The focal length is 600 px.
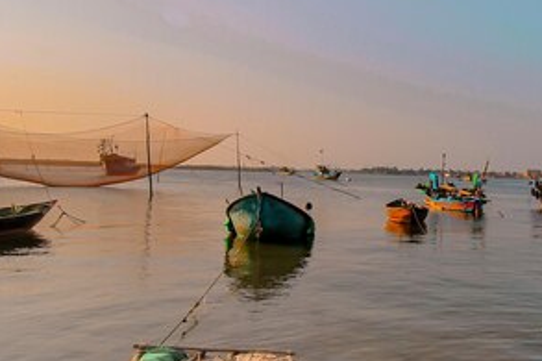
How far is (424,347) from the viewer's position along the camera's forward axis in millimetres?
12277

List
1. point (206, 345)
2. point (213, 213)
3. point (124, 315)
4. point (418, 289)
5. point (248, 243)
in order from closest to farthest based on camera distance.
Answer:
point (206, 345), point (124, 315), point (418, 289), point (248, 243), point (213, 213)

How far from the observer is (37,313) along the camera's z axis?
16245 millimetres

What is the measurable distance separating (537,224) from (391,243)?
21201 millimetres

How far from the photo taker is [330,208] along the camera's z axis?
66.7m

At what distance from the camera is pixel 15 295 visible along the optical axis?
18.7m

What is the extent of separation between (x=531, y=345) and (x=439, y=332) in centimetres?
220

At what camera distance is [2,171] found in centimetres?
6241

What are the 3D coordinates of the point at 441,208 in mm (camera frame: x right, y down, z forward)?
(17348, 2898, 58672)

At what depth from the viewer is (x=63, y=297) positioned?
1837 cm

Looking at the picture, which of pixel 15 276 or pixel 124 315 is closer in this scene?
pixel 124 315

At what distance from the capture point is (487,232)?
1595 inches

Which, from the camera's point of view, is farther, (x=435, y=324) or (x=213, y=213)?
(x=213, y=213)

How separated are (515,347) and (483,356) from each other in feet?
3.70

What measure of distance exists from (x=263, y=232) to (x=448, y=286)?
44.1 ft

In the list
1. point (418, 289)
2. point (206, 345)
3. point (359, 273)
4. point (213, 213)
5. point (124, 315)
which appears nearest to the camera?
point (206, 345)

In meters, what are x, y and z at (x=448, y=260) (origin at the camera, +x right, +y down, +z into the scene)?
(8.17, 3.70, 26.41)

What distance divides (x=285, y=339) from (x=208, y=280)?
336 inches

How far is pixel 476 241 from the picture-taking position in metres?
34.3

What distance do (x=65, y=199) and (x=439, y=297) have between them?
61.4 m

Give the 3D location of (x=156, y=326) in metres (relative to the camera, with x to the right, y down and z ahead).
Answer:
(-2.61, 3.48, 14.79)

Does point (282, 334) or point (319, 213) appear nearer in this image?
point (282, 334)

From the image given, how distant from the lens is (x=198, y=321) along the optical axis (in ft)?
50.8
